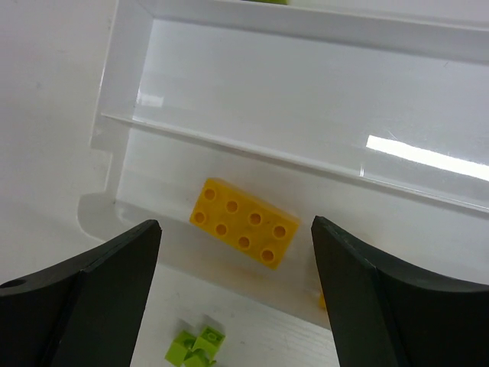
Operator: In the frame, are the jaws right or left of the green brick located at [179, 352]?
A. left
B. right
Robot: B
Operator: Taking the yellow brick located at [250, 225] as the starting point, is the green brick located at [179, 352] up or down in the frame?
A. up
B. down
Robot: B
